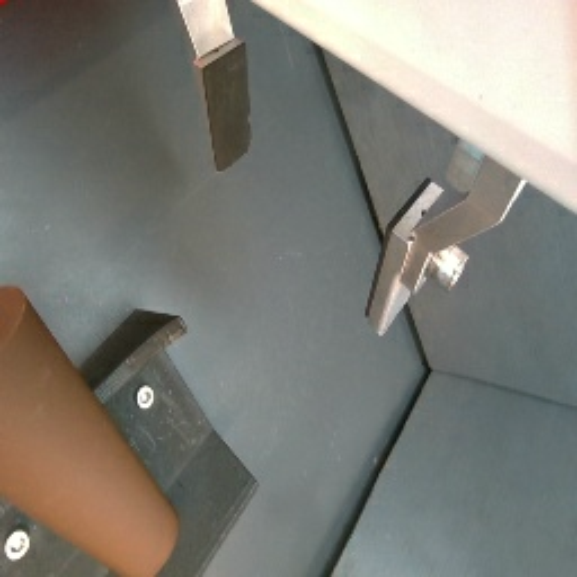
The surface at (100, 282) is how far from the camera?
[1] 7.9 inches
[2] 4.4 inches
[1] 7.9 inches
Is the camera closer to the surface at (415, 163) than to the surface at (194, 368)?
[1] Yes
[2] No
[2] No
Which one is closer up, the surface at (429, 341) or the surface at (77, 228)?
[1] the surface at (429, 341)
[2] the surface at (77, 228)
[2] the surface at (77, 228)
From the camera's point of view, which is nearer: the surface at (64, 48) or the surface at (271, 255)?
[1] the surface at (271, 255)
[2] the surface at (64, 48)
[2] the surface at (64, 48)
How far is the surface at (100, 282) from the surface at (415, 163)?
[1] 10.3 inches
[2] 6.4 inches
[1] 10.3 inches
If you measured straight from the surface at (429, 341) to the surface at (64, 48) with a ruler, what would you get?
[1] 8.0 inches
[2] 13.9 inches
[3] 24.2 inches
[2] 13.9 inches
